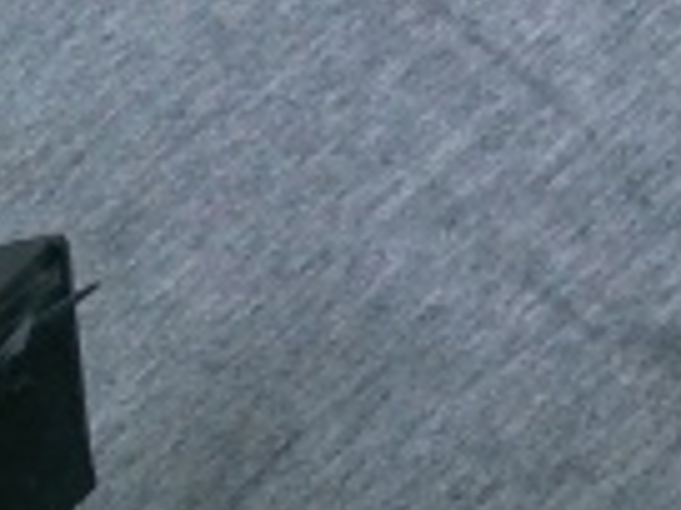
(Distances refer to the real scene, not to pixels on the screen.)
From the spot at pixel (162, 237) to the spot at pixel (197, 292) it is 0.8 cm.
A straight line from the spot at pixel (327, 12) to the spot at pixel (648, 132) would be 4.1 cm long.
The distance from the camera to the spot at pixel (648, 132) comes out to 12.3 cm.
